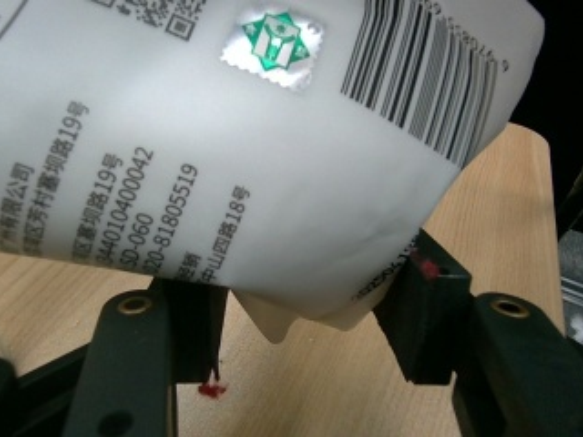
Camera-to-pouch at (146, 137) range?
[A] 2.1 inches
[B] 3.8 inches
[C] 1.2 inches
[A] 2.1 inches
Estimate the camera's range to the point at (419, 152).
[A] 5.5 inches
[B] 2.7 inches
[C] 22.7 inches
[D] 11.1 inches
[B] 2.7 inches
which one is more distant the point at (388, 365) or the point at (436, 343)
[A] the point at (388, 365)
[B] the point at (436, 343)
[A] the point at (388, 365)
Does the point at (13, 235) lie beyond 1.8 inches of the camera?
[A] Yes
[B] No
[A] Yes
